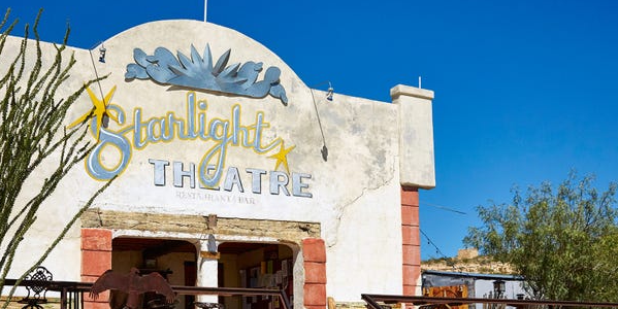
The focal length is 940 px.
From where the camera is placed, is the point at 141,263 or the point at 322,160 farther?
the point at 141,263

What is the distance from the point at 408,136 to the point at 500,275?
9.18 meters

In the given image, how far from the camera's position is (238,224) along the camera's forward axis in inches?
561

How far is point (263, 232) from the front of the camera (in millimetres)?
14443

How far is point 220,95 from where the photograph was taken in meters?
14.5

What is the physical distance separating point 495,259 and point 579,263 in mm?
1863

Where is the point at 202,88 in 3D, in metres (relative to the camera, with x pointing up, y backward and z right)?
(1.02, -14.30, -1.62)

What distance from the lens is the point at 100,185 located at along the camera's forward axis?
43.0ft

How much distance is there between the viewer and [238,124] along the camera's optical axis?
47.7ft

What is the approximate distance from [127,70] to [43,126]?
488 centimetres

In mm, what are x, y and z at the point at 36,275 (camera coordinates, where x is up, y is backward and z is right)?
(-1563, -11976, -3513)

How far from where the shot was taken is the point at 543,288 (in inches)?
651

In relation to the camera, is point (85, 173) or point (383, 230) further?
point (383, 230)

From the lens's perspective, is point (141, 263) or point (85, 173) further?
point (141, 263)

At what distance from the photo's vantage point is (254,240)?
47.1 ft

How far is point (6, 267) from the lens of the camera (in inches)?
335

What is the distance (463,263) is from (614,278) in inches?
730

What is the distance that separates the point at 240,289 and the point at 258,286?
6459 mm

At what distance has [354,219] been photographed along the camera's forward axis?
1521 cm

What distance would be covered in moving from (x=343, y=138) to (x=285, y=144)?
1.08m

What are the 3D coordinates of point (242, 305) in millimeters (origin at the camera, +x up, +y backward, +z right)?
(-2871, -17749, -1254)
